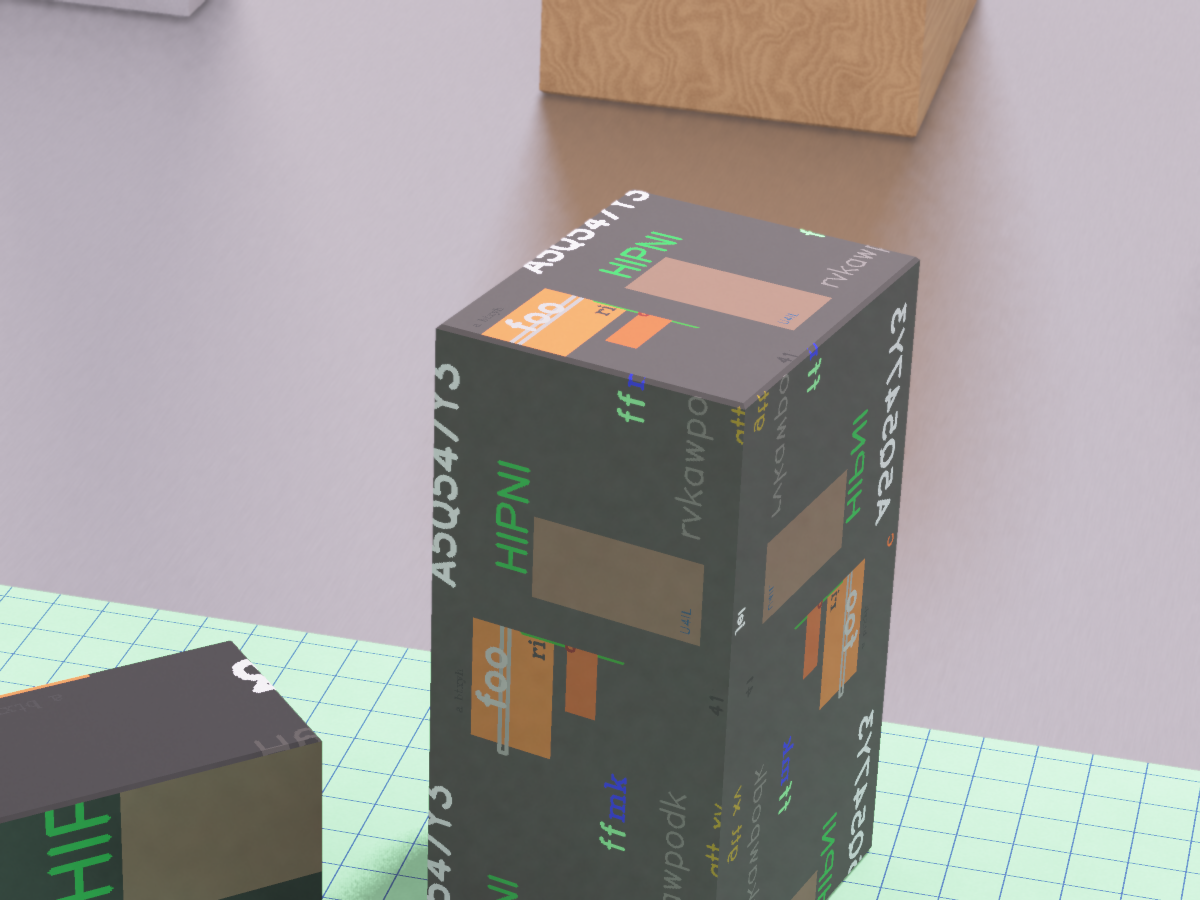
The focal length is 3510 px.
1. Is the distance from the camera to the box at x=666, y=561 smaller than the distance from the camera to the spot at x=0, y=239? Write 1 for yes and 0 for no.
1
2. At what distance from the camera does the spot at x=124, y=139 appear (cm)?
Approx. 341 centimetres.
3. When you look at this photo, can you tell me which of the two, the spot at x=814, y=580 or the spot at x=984, y=549, is positioned farther away from the camera that took it?
The spot at x=984, y=549.
4. As seen in the photo, which lies farther from the camera: the spot at x=20, y=377 or the spot at x=519, y=503?
The spot at x=20, y=377.
5. distance from camera to the spot at x=627, y=615 (cm)?
Approx. 66 centimetres.
6. Straight-line distance, the spot at x=124, y=139 to the spot at x=984, y=549 (cm)?
Approx. 109 centimetres.
7. Measure the box at x=666, y=561 to the spot at x=0, y=239, straight line. Answer in cm.
Approx. 260 centimetres.
